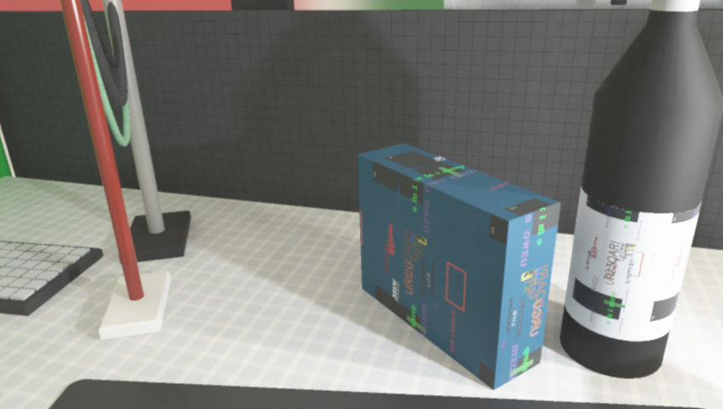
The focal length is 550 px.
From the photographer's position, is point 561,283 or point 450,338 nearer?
point 450,338

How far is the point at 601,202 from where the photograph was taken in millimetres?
431

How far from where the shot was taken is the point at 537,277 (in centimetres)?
44.5

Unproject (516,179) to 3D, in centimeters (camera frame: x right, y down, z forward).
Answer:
(20.9, -3.4, 74.5)

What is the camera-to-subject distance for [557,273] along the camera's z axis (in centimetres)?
63.1

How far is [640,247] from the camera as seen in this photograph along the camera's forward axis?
0.423m

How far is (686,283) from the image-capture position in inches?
23.86

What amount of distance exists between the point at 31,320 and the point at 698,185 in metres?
0.628

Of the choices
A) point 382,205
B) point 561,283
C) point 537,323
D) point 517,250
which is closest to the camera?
point 517,250

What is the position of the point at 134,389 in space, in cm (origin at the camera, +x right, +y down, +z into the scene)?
(-19.4, 15.9, 47.5)

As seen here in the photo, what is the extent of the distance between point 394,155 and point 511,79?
245mm

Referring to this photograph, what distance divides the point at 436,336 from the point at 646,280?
18.5cm

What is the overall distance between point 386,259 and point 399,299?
42 millimetres

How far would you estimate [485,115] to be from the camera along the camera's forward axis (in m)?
0.724

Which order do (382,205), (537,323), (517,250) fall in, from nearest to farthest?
(517,250) < (537,323) < (382,205)

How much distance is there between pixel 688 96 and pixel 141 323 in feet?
1.658

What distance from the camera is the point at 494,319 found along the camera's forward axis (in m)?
0.439

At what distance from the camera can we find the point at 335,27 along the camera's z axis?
0.737 m

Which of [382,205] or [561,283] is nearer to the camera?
[382,205]

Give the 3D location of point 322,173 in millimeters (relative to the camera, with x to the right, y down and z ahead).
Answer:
(-58, -47, 829)

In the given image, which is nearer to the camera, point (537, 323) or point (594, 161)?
point (594, 161)

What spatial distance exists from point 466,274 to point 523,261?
0.050 m

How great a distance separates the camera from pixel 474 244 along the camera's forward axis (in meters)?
0.437
